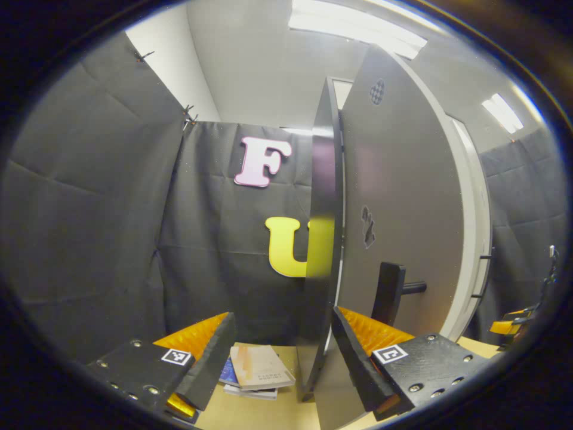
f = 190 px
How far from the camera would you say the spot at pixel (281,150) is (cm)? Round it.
It's roughly 108 centimeters from the lens.

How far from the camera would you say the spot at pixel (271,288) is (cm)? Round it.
It's roughly 88 centimeters from the lens.

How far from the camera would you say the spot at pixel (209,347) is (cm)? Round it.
It's roughly 7 centimeters from the lens.

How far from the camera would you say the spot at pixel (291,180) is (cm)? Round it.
It's roughly 105 centimeters from the lens.

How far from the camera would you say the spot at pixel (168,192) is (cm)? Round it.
It's roughly 86 centimeters from the lens.

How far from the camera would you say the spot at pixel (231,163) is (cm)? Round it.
It's roughly 104 centimeters from the lens.

